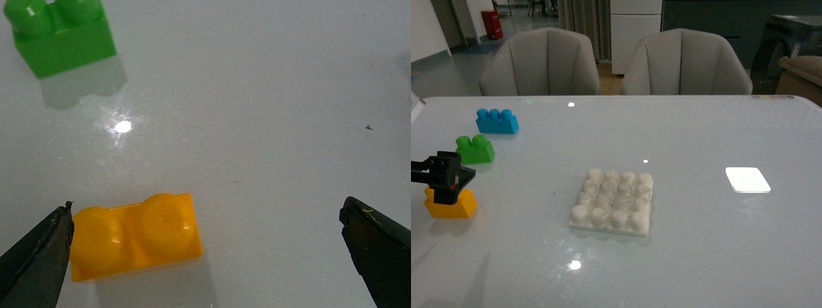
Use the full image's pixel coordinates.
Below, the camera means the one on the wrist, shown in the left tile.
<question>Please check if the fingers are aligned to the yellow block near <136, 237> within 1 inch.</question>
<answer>no</answer>
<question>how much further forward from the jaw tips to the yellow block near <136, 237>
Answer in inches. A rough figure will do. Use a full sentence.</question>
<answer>Looking down the gripper's axis, the fingertips are behind the yellow block near <136, 237> by 1 inch.</answer>
